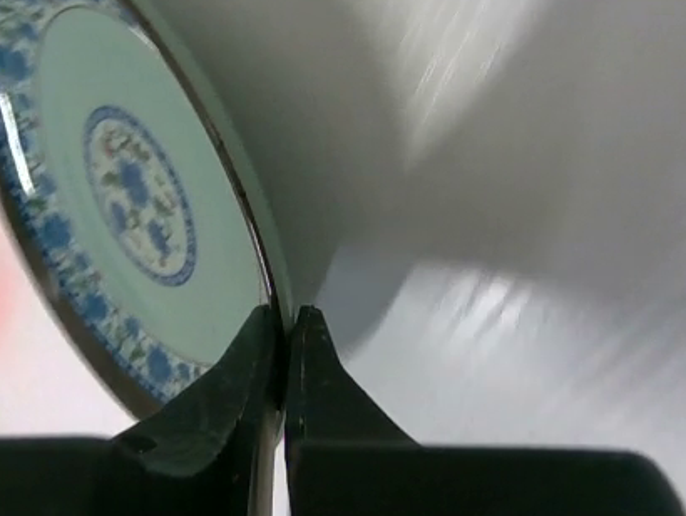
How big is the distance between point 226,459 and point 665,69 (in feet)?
0.298

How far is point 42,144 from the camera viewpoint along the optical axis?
7.84 inches

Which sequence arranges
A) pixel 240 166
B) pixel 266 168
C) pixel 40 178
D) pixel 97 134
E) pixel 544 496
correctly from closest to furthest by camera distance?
pixel 544 496
pixel 240 166
pixel 266 168
pixel 97 134
pixel 40 178

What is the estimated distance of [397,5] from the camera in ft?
0.413

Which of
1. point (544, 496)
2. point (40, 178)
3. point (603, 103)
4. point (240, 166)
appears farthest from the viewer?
point (40, 178)

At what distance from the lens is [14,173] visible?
20.8 centimetres

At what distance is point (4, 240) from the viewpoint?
263 millimetres

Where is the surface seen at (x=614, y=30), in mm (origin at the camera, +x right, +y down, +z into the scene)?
(44, -37, 108)

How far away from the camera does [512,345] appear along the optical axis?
148 millimetres

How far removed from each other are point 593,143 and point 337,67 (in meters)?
0.055

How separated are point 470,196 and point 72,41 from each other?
112mm

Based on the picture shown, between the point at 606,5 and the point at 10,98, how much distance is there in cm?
16.9

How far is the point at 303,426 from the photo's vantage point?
0.267 feet

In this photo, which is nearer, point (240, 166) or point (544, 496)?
point (544, 496)

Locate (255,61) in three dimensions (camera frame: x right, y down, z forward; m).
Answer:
(-0.020, -0.045, 0.149)

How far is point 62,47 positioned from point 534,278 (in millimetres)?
135

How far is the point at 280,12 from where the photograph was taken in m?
0.141

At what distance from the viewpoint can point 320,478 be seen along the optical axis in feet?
0.108

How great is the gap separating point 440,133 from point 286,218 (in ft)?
0.164

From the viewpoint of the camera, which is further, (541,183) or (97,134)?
(97,134)

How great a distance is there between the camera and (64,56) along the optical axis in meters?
0.173

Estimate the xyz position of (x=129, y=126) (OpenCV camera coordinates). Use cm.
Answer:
(-5.7, -3.5, 17.3)

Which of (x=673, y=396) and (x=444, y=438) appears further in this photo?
(x=444, y=438)
